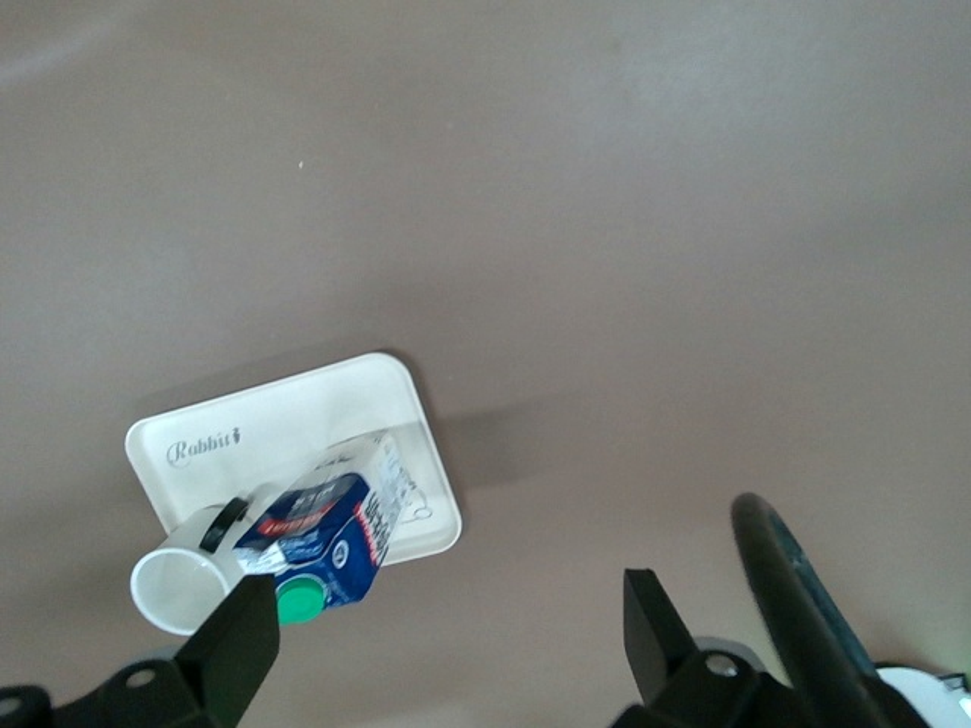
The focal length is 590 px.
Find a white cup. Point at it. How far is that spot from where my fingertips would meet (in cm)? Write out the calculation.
Where the fingertips would meet: at (450, 580), depth ≈ 16.4 cm
White cup: at (184, 580), depth ≈ 58.2 cm
Ahead = object depth − fingertip depth = 58.2 − 16.4 = 41.8 cm
Right of the fingertips ≈ -29.4 cm
Down from the fingertips ≈ 15.4 cm
Straight-line distance = √(ahead² + right² + down²) = √(41.8² + (-29.4)² + 15.4²) = 53.4 cm
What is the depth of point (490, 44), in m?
0.476
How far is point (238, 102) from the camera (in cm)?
50.0
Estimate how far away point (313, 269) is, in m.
0.538
